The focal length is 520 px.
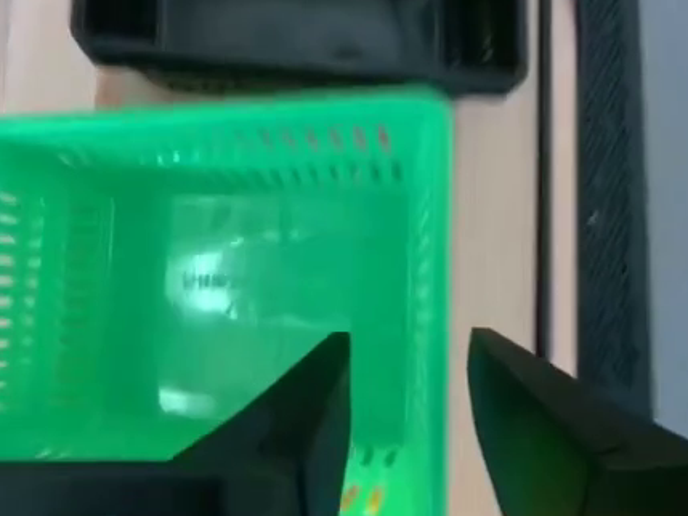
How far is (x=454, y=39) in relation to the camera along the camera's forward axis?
0.24m

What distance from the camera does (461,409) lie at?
24.9 cm

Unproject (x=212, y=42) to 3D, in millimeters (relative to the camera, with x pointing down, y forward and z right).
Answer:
(-100, 242, -61)

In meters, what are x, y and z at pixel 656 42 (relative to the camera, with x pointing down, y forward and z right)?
(-0.574, 1.356, 0.832)

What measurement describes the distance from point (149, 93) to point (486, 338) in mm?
241

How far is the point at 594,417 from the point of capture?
0.07 meters

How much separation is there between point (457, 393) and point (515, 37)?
6.32 inches

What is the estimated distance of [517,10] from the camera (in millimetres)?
208

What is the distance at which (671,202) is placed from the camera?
1.32 meters

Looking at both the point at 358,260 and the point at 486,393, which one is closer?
the point at 486,393

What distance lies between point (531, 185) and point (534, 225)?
2.1 cm

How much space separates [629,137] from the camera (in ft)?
2.03

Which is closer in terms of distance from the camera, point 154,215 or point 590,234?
point 154,215

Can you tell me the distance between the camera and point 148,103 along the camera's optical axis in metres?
0.27

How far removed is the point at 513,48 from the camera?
0.685 feet

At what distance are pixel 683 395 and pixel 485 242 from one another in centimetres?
133.6

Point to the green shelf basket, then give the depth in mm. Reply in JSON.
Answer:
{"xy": [186, 294], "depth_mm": 234}

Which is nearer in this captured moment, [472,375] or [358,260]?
[472,375]
